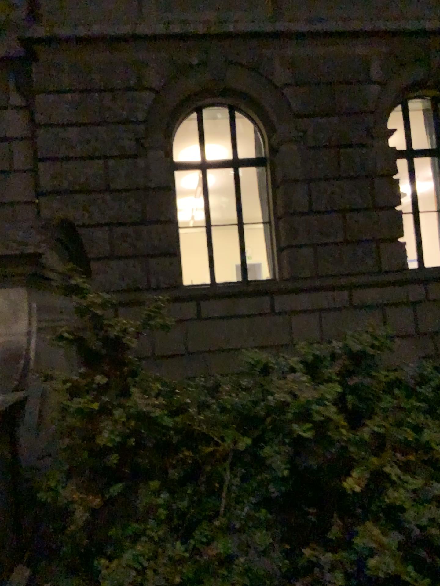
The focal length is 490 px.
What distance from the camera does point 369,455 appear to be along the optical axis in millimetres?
1436

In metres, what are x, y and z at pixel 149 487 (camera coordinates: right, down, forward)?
(-0.26, 0.76, 1.85)

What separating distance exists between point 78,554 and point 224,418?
1.19m

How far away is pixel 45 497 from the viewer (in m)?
2.04

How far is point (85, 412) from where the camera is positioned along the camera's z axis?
68.3 inches

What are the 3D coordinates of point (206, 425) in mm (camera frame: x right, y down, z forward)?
(-50, 544, 1913)

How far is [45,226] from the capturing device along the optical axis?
3480 millimetres

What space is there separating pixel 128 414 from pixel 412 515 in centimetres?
98

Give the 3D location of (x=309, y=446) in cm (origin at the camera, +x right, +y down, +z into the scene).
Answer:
(25, 44, 135)

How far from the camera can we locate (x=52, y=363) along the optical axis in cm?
389

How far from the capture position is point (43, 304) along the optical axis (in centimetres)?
374

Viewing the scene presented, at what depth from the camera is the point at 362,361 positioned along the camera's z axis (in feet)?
5.08

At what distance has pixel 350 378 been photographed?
5.36 feet

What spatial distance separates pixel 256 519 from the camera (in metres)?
1.69

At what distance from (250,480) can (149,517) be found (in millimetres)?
407
